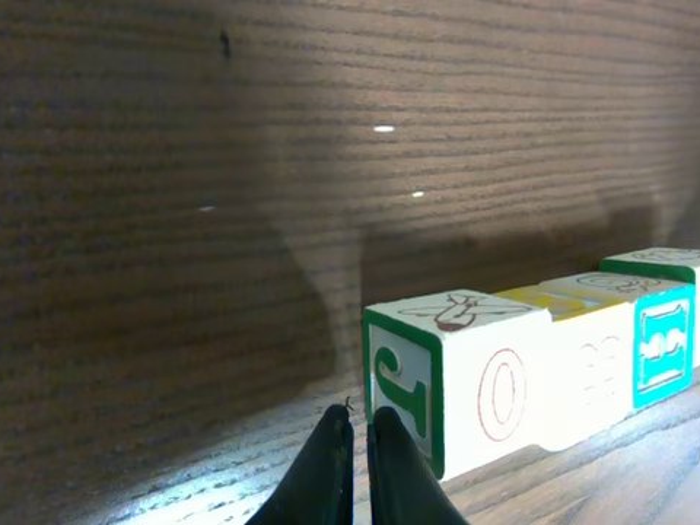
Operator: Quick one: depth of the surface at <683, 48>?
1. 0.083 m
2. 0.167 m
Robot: 2
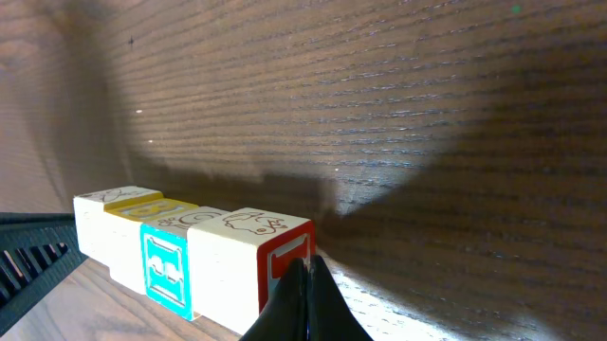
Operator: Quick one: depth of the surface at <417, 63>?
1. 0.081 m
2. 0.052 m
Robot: 1
